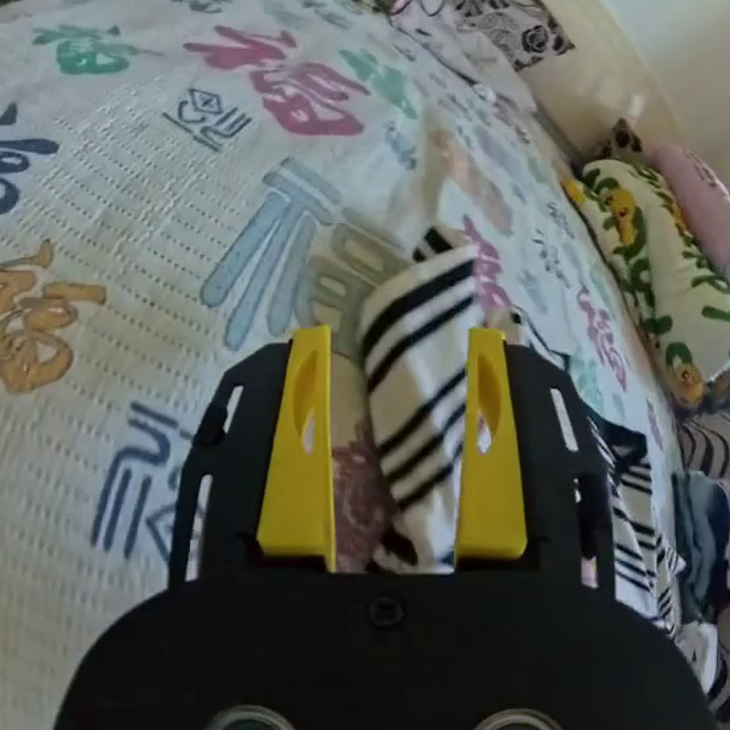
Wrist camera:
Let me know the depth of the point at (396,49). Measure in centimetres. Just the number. 79.0
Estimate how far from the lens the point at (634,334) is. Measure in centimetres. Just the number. 116.2
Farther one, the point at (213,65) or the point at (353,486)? point at (213,65)
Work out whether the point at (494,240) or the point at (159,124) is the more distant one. point at (494,240)
